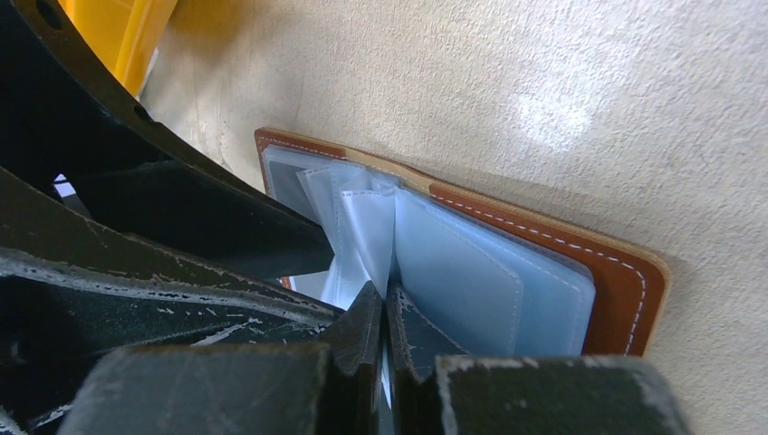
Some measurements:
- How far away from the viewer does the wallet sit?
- 0.094 m
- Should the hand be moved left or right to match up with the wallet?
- Right
